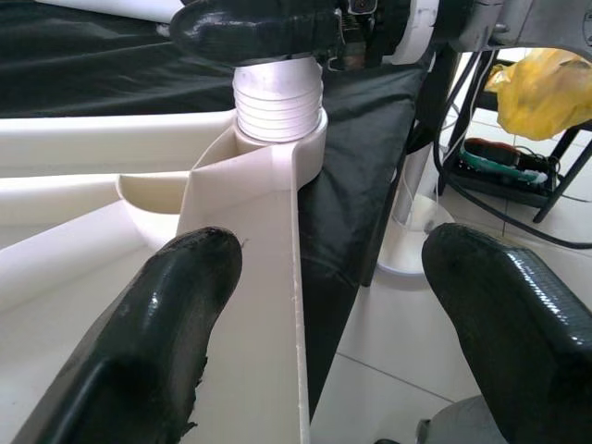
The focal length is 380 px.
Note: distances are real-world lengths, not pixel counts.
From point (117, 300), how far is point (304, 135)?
156 mm

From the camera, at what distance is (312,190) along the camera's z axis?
0.232 meters

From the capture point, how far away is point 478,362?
7.6 centimetres

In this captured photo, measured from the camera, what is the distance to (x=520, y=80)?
785 millimetres

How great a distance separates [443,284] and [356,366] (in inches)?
32.65

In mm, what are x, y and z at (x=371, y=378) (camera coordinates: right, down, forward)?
(160, 350, 839)

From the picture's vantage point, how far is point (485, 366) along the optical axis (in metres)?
0.074

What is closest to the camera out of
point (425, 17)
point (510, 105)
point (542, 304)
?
point (542, 304)

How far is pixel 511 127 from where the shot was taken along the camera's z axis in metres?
0.812

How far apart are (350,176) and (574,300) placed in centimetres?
18.4

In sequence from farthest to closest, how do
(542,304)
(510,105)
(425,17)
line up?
1. (510,105)
2. (425,17)
3. (542,304)

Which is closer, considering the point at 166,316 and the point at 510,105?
the point at 166,316

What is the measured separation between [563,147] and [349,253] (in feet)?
3.275

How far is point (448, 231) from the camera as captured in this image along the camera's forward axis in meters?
0.095

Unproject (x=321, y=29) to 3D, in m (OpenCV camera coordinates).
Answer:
(0.009, -0.082, 0.158)

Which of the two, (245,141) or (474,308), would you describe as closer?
(474,308)

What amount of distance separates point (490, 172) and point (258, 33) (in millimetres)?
974

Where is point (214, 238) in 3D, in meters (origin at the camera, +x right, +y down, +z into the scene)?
(-0.020, 0.004, 0.088)

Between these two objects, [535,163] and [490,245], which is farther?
[535,163]

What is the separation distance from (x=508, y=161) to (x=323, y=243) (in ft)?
3.095

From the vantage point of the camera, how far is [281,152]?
0.659 ft

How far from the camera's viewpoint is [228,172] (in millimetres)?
196

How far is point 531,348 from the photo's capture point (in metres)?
0.062
